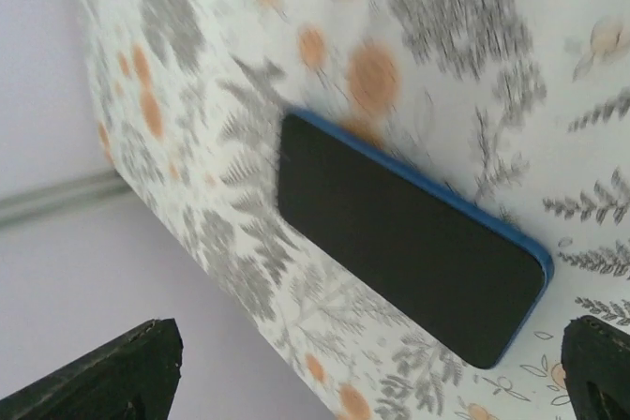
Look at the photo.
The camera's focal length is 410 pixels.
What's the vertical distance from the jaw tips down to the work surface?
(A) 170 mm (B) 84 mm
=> (B)
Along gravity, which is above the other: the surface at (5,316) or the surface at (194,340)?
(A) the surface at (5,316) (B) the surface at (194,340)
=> (A)
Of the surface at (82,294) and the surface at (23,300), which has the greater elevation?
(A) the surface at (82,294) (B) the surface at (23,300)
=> (B)
